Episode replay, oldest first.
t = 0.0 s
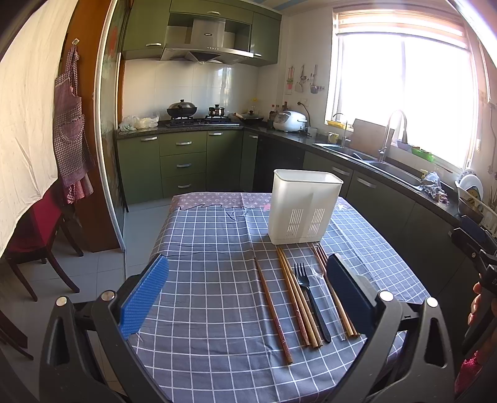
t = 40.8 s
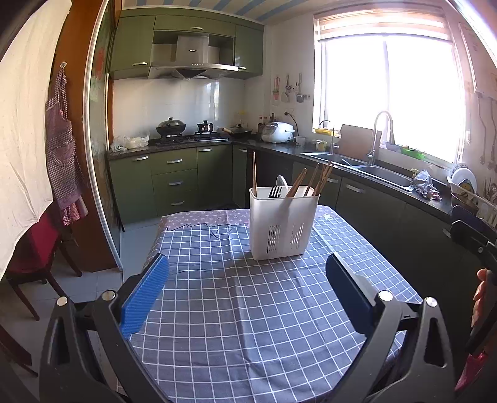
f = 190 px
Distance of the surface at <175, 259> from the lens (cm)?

41.8 centimeters

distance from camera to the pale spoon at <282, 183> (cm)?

41.9 centimeters

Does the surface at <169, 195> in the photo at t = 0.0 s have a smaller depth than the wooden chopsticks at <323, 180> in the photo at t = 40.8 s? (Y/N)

N

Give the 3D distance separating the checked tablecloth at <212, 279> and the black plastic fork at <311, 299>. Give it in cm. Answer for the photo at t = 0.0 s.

18.1 centimeters

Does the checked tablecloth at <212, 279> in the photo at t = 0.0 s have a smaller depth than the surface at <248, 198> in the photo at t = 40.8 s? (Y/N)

Y

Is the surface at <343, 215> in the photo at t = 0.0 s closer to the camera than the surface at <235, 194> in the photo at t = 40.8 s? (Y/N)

Y

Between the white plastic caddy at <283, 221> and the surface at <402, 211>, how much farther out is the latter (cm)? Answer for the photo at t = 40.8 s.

30.1 centimeters

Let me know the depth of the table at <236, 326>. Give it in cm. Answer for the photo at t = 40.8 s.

27.0 centimeters

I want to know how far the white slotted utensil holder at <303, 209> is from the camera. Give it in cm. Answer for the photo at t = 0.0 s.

37.9 centimeters

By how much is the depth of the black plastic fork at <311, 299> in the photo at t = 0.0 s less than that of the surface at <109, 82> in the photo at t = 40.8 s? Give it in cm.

102.7 centimeters

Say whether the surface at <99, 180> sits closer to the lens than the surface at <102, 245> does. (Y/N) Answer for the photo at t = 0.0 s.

Y

